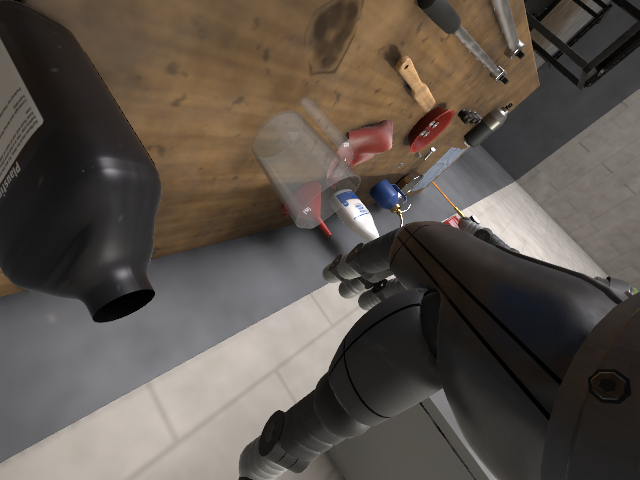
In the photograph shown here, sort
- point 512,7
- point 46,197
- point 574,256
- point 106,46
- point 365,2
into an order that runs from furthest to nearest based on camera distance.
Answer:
point 574,256 → point 512,7 → point 365,2 → point 106,46 → point 46,197

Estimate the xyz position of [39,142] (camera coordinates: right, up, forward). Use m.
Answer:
(-0.155, 0.054, 0.170)

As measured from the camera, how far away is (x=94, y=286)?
0.562 feet

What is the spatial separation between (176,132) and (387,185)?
0.806m

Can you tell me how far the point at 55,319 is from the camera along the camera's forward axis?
447 mm

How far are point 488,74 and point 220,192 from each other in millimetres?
805

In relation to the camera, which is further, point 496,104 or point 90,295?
point 496,104

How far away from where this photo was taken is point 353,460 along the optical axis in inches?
20.73

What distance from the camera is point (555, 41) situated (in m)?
2.217

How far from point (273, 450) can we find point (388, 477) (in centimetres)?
51.5

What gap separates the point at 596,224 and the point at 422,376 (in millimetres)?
5953

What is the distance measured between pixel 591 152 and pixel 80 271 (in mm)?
5902

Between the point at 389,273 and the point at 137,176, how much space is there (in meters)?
0.156

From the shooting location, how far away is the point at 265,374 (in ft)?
1.915

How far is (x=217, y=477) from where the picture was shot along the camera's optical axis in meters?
0.448

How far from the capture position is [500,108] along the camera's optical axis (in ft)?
3.812

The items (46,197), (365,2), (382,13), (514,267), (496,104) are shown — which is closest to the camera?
(514,267)

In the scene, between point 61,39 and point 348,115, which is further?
point 348,115

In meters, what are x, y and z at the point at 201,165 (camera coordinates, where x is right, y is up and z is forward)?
(-0.173, 0.109, 0.450)

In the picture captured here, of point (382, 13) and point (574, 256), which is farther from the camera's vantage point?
point (574, 256)

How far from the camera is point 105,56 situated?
0.263 meters

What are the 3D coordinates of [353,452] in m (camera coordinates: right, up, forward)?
(0.057, -0.361, 0.523)

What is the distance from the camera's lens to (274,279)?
2.413ft
